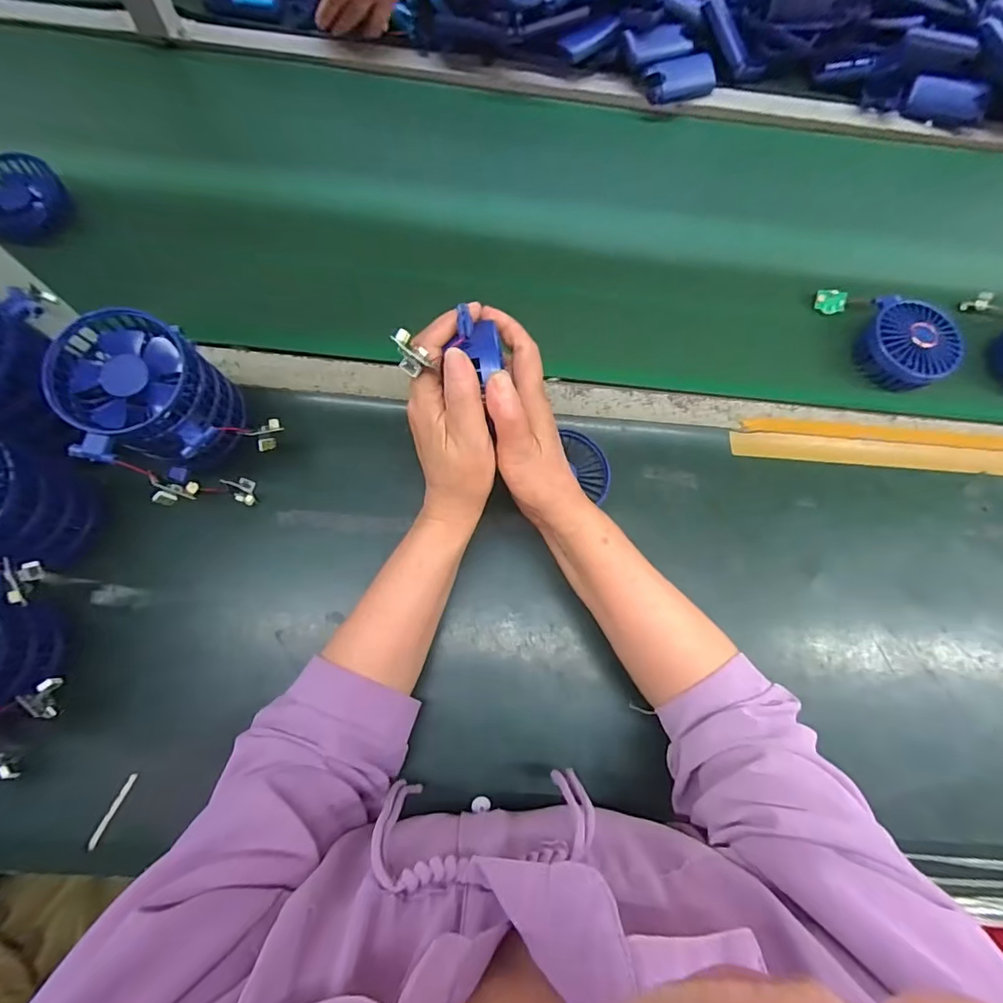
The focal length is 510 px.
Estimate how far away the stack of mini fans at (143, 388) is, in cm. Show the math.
Endpoints: (71, 322), (213, 464)
Actual size ≈ 15.6 cm
Apparent size = √((213 - 71)² + (464 - 322)²) = 201 px
Depth = focal length · actual size / apparent size = 510 · 15.6 / 201 = 39.6 cm
